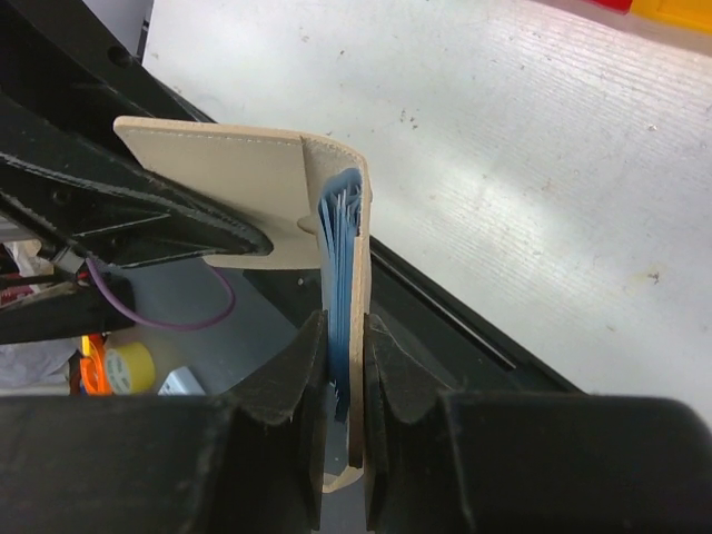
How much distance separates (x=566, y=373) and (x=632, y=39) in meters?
0.255

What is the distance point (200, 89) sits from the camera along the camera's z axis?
56.9cm

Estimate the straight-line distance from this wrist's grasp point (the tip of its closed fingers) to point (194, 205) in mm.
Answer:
68

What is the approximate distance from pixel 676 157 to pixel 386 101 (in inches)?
9.45

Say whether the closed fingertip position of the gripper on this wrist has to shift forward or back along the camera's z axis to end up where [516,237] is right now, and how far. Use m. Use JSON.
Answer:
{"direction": "forward", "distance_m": 0.218}

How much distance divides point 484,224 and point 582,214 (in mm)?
78

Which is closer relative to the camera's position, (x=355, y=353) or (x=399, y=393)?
(x=399, y=393)

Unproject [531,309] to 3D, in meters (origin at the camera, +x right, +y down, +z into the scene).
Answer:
(0.150, 0.038, 0.370)

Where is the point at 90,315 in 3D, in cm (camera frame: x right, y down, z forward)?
(-43.4, 8.3, 71.6)

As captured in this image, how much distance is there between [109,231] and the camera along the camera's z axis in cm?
17.5

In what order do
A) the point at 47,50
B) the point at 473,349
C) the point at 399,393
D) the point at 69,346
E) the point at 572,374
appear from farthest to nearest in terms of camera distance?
the point at 69,346 → the point at 473,349 → the point at 572,374 → the point at 47,50 → the point at 399,393

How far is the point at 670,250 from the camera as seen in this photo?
0.308 metres

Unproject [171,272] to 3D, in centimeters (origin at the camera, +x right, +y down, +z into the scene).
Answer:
(-27.8, 1.0, 66.9)

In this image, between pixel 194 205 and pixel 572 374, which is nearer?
pixel 194 205

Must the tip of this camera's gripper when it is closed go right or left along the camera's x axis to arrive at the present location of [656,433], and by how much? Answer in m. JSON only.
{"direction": "right", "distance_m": 0.025}

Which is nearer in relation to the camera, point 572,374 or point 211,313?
point 572,374

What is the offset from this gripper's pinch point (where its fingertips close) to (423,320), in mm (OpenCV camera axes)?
(71, 36, 283)

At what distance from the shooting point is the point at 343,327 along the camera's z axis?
12.1 cm

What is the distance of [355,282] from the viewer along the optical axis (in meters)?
0.123

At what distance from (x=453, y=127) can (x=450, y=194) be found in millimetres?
58

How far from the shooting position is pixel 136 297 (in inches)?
29.19

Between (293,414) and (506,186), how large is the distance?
0.345 m

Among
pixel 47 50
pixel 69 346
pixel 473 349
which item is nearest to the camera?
pixel 47 50

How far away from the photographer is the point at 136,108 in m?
0.157

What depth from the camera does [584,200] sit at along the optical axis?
1.097 feet

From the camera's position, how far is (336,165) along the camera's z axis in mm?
133

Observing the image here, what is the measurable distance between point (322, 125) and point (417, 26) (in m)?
0.136
